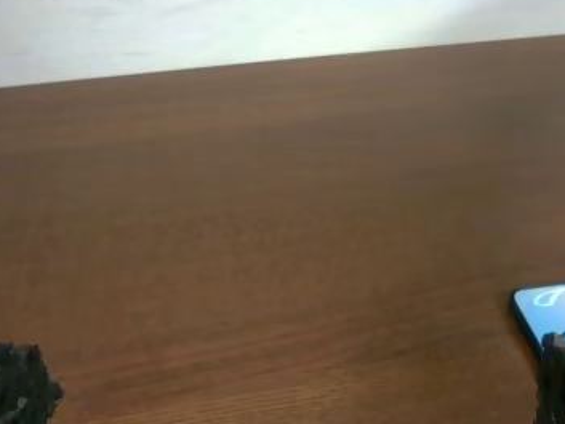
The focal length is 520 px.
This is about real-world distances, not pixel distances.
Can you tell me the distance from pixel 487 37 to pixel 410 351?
1.608ft

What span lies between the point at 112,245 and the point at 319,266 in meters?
0.145

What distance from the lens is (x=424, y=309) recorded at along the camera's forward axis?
31.2cm

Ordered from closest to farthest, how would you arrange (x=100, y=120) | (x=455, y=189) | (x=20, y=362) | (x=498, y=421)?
(x=20, y=362) < (x=498, y=421) < (x=455, y=189) < (x=100, y=120)

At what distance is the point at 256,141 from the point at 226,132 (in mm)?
34

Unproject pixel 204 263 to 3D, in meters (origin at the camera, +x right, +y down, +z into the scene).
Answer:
(-0.052, 0.034, 0.350)

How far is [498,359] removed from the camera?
284 mm

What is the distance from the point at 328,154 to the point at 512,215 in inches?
6.17

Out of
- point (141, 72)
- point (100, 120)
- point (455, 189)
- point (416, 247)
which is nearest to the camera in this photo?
point (416, 247)

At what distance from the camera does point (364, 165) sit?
1.423 ft

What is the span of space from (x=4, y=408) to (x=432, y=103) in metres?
0.492

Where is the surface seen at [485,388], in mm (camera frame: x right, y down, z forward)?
(106, 91, 270)

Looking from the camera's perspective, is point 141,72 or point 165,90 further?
point 141,72

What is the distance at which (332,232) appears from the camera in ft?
1.214

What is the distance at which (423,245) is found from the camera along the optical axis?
1.168 ft

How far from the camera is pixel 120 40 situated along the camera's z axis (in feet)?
1.856

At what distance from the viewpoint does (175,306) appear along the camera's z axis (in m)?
0.323

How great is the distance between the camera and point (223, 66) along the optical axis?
1.965 ft

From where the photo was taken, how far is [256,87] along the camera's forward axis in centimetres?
55.5

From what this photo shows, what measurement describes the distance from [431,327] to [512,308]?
5.2cm

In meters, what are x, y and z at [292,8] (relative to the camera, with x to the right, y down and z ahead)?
(0.011, -0.229, 0.574)

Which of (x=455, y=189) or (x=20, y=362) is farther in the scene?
(x=455, y=189)
